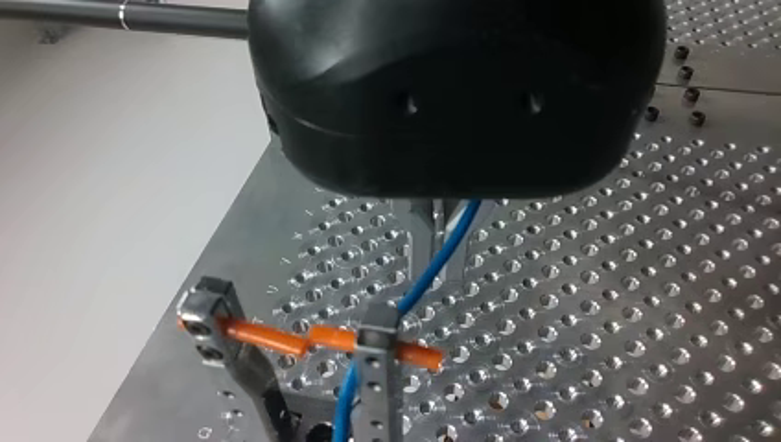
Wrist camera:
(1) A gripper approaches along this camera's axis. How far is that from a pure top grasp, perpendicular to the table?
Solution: About 45°.
